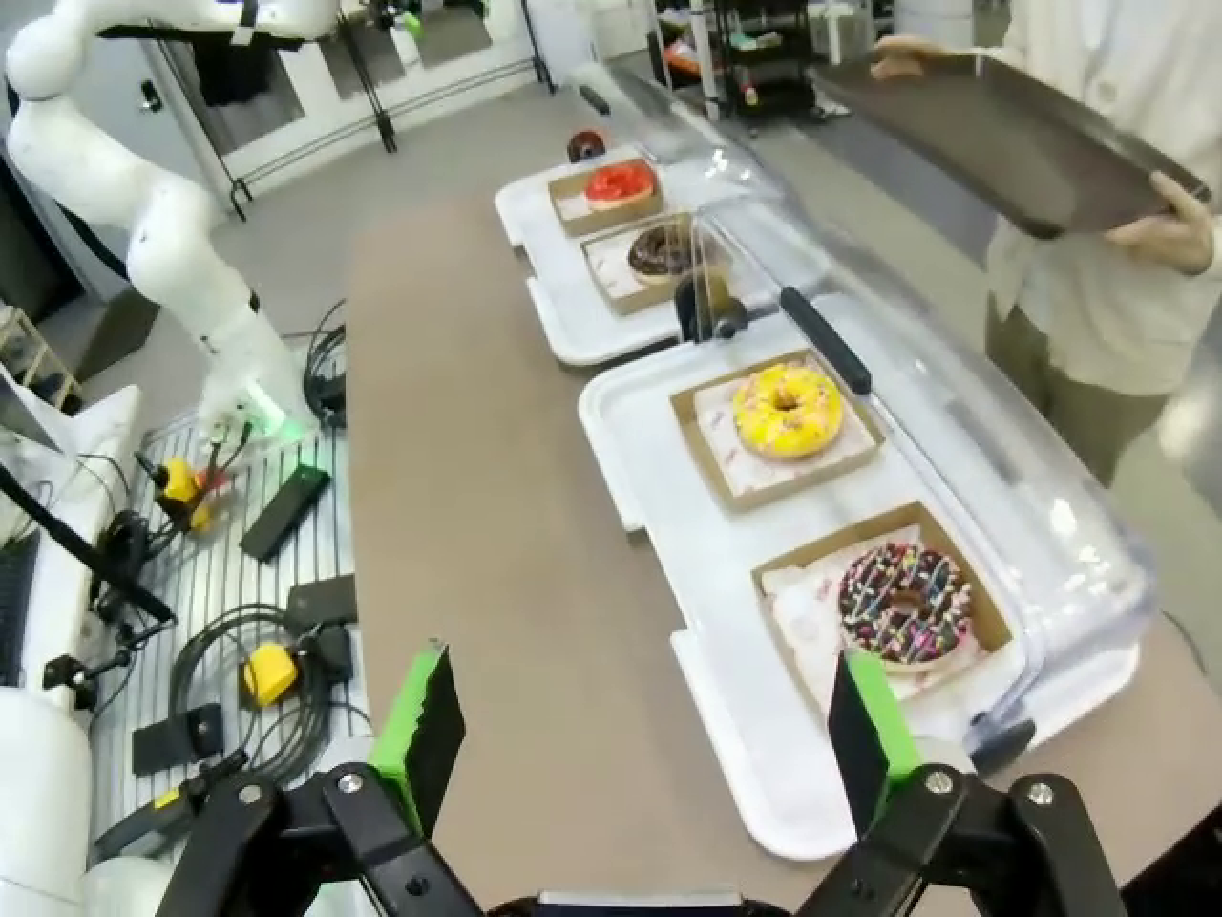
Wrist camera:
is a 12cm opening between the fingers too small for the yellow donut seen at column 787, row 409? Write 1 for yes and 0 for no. 0
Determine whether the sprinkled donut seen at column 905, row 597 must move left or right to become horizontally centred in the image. left
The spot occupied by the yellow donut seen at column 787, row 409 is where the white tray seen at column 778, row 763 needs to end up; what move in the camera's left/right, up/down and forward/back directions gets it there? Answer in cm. 4.2 to the right; 24.3 up; 16.1 forward
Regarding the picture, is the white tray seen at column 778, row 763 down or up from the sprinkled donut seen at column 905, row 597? down
